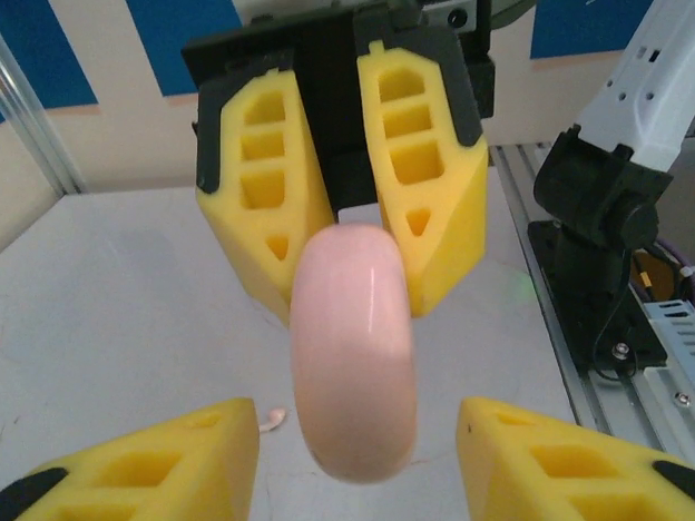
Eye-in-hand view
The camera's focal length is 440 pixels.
What is the distance between point [16, 192] and the case at pixel [352, 370], measured point to point, in centimetres? Tell me briefly.
Answer:
approx 82.5 cm
Point [417, 75] from point [284, 281], distance, in centimetres? Tell me briefly.
Answer:
~5.9 cm
Work out how far point [221, 41] is from point [120, 108]. Answer in centimetres. Tell me briefly.
Answer:
Best guess: 68.2 cm.
